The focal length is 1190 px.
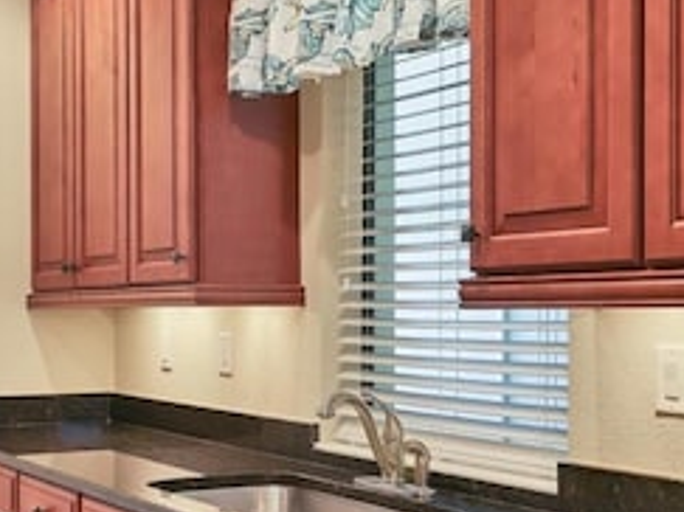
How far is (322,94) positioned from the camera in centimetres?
304

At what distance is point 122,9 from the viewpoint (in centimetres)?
331

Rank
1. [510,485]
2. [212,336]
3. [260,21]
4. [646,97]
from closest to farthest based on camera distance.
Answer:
1. [646,97]
2. [510,485]
3. [260,21]
4. [212,336]

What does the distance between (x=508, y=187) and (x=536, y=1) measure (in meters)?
0.29

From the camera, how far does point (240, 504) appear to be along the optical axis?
2.79 meters

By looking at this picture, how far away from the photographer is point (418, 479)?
253 cm

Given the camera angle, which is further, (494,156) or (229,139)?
(229,139)

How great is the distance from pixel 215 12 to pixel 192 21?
63 millimetres

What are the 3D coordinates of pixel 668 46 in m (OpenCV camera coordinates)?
(0.44, -0.28, 1.64)

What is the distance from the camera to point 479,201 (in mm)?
1954

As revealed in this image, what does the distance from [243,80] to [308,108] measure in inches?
10.3

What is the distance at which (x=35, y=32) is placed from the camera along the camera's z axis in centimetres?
399

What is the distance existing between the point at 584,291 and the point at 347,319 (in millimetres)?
1258

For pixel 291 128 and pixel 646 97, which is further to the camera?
pixel 291 128

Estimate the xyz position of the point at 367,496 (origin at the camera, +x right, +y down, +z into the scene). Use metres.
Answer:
(0.05, 0.52, 2.58)

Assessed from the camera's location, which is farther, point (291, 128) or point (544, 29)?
point (291, 128)

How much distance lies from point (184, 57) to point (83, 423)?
1.56 metres

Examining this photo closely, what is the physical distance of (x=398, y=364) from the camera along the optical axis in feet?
9.28

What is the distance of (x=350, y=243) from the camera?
2.98 m

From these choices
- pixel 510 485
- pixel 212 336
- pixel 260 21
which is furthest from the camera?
pixel 212 336

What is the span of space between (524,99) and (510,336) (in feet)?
2.49

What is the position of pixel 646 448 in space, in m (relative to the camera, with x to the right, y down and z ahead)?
(0.53, 0.34, 2.11)

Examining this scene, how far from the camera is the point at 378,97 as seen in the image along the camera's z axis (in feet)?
9.57
